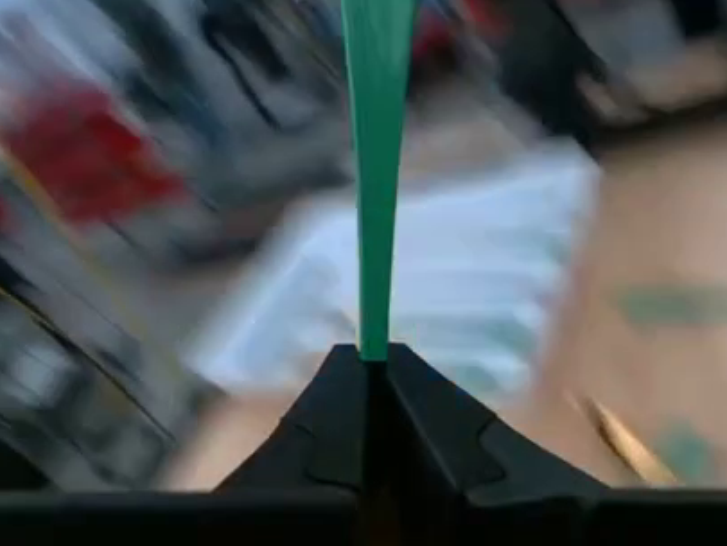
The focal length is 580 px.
Now determine: the green handle at <372, 349> or pixel <456, 487>, which is farther from the camera? Tell me briefly. Looks like the green handle at <372, 349>.
Identify the one closer to the camera: pixel <135, 254> or pixel <595, 157>. Tell me briefly. Pixel <595, 157>, I think.
Camera distance of pixel <684, 101>? (Unit: centimeters) Tell me briefly. It's roughly 62.8 cm from the lens.
If you measured straight from the green handle at <372, 349> to pixel <595, 157> with a ruler, what would you get? (Unit: centimeters) Tell me briefly. Straight line: 63.8 cm.
